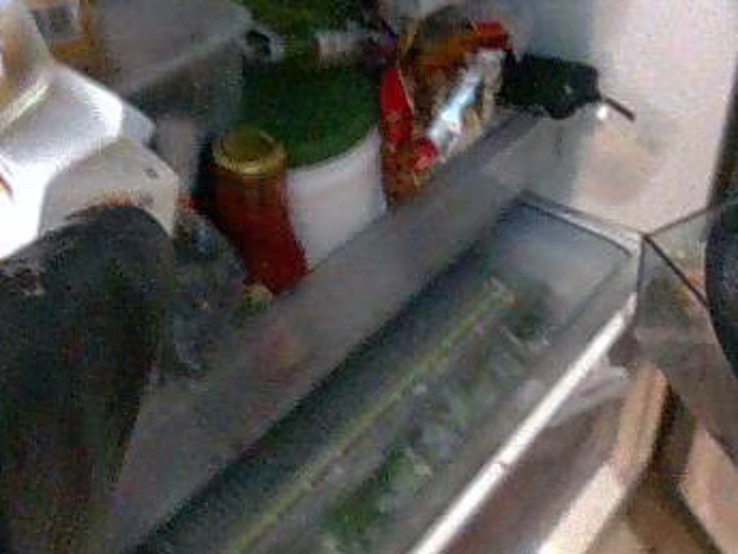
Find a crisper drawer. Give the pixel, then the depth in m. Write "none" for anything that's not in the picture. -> (380, 445), 0.57 meters
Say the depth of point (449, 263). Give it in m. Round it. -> 0.66 meters.
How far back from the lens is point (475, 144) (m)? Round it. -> 0.59 meters.
